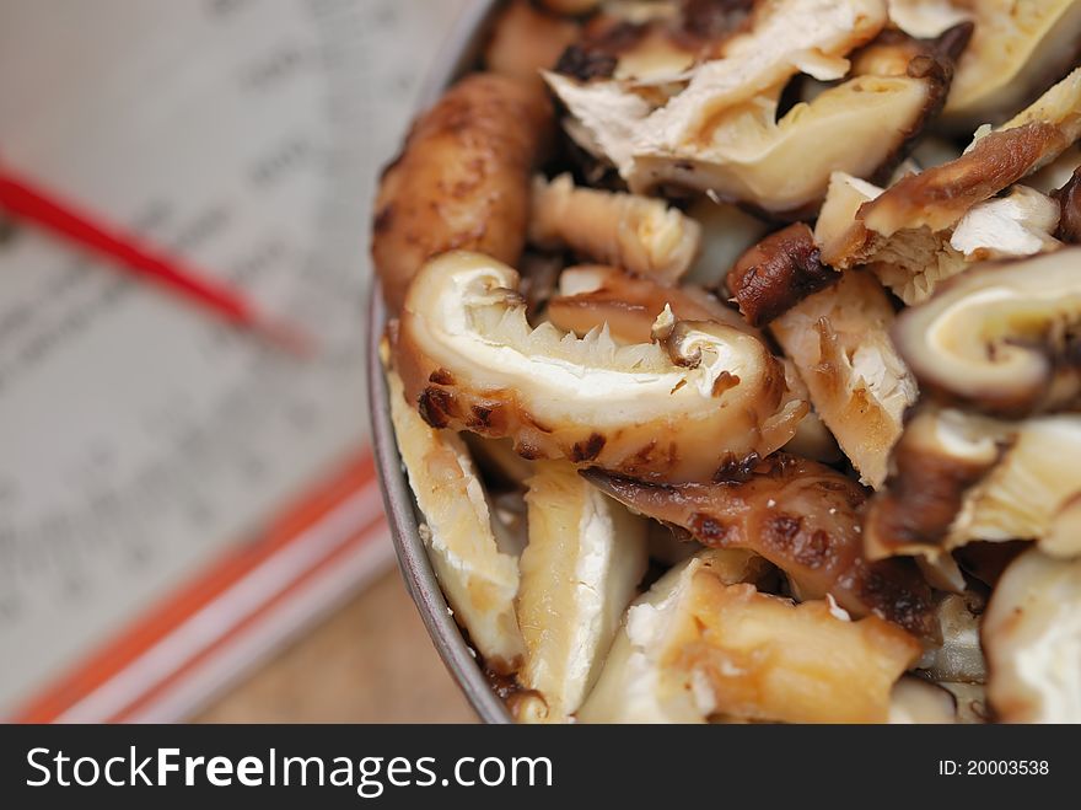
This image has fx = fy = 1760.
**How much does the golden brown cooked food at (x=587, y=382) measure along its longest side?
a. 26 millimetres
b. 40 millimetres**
b. 40 millimetres

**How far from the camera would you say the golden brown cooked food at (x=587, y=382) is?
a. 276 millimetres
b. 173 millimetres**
b. 173 millimetres

